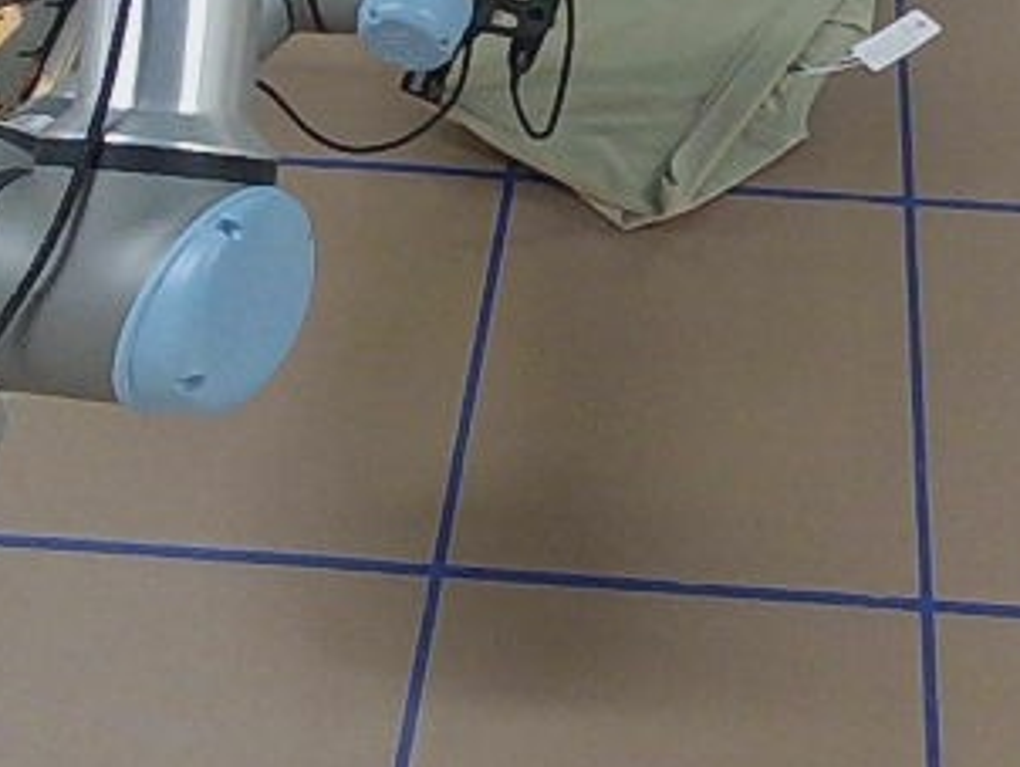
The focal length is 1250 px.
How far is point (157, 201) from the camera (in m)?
0.589
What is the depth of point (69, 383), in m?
0.613
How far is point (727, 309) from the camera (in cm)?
116.1
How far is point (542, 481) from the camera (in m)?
1.064
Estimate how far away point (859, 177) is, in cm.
125.3
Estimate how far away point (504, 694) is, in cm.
96.4
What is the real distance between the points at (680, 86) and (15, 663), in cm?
78.5
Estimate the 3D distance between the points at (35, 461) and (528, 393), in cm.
42.4
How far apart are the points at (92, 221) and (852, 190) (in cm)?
79.6
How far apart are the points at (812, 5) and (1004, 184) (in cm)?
29.8
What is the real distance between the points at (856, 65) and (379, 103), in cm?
50.5
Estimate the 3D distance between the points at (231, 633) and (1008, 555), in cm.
62.9
